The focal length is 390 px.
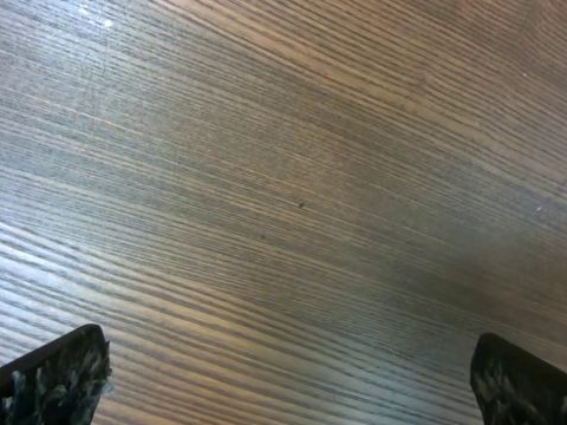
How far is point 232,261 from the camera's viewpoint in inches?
8.09

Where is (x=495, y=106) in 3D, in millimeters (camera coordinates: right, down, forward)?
(110, -55, 194)

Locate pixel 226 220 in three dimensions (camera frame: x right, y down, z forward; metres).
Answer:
(-0.029, 0.004, 0.199)

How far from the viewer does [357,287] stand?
216mm

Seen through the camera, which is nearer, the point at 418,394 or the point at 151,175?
the point at 151,175

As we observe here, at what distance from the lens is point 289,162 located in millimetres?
193

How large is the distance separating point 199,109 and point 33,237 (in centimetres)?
10.5

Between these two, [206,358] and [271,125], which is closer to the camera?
[271,125]

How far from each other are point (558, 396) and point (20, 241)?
0.22 meters

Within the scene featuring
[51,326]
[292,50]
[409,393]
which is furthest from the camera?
[409,393]

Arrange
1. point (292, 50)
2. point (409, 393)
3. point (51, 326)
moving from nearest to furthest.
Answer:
1. point (292, 50)
2. point (51, 326)
3. point (409, 393)

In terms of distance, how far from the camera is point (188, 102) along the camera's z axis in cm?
18.2

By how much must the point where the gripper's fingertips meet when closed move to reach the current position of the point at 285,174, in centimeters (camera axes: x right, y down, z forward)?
(-0.1, -5.3, 10.0)

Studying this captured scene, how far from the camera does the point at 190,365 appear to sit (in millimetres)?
221

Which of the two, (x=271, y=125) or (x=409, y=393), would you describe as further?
(x=409, y=393)

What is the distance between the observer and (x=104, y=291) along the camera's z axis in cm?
20.4

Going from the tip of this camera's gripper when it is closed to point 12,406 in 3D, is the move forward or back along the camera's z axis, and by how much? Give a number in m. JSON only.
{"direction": "back", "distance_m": 0.029}

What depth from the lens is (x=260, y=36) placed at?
0.579 feet

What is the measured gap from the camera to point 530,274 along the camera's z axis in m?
0.22

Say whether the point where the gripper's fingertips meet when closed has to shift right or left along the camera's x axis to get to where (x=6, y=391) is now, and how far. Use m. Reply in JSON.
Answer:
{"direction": "left", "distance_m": 0.048}

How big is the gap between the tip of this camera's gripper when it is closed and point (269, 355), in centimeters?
13.8

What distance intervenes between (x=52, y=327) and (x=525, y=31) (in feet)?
0.94

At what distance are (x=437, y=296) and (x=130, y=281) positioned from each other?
0.17 metres

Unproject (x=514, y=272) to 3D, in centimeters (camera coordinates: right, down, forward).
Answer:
(13.7, 3.5, 22.2)

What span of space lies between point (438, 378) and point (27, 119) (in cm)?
26.9

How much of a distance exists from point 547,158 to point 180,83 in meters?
0.20

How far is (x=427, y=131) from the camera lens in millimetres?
195
